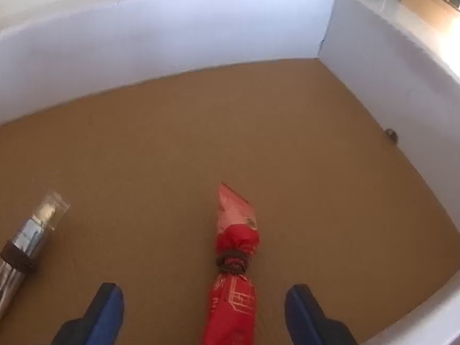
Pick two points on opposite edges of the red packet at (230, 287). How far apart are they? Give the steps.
Actual span ≈ 2.6 cm
Opposite edges: (212, 286), (255, 290)
Apparent span = √((255 − 212)² + (290 − 286)²) = 43 px
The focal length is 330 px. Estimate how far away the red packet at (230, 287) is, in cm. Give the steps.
Depth = focal length × actual span ÷ apparent span = 330 × 2.6 ÷ 43 = 20.0 cm
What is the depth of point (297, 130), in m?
0.295
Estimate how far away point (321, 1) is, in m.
0.286
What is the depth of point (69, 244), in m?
0.221
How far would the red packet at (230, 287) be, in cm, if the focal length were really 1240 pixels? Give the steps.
Depth = focal length × actual span ÷ apparent span = 1240 × 2.6 ÷ 43 = 75.0 cm
